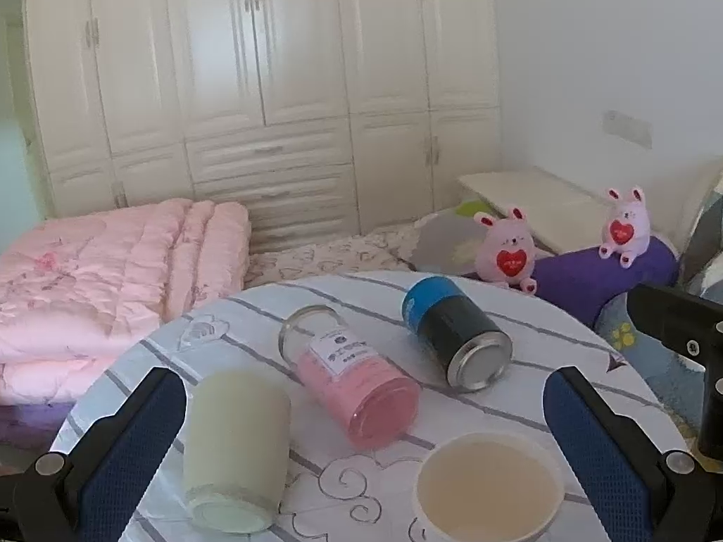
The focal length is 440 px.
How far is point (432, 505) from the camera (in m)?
0.174
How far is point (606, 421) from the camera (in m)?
0.077
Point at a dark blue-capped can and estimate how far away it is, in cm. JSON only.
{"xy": [456, 339], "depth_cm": 34.5}
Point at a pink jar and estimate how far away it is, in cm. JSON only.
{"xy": [350, 381], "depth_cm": 30.2}
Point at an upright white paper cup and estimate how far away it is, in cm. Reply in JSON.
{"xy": [484, 508], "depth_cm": 17.5}
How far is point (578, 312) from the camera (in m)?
0.776
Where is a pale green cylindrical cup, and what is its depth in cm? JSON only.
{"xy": [236, 452], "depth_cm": 24.3}
